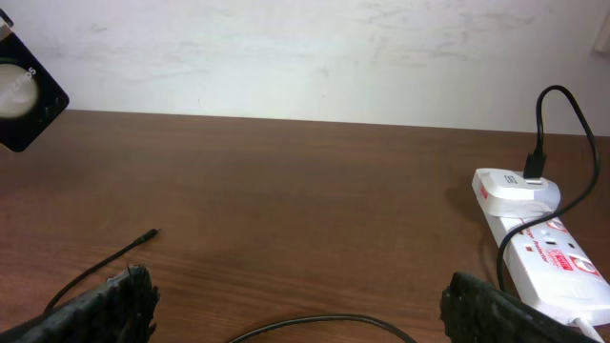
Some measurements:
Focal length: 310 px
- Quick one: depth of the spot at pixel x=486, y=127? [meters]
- ~0.573 m.
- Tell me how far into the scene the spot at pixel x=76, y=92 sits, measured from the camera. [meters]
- ~0.699 m.
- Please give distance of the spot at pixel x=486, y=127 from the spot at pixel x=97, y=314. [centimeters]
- ~64.6 cm.
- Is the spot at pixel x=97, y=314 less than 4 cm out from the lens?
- No.
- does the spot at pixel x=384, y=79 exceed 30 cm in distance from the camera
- Yes.
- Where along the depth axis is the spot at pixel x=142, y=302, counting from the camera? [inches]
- ~3.5 in.
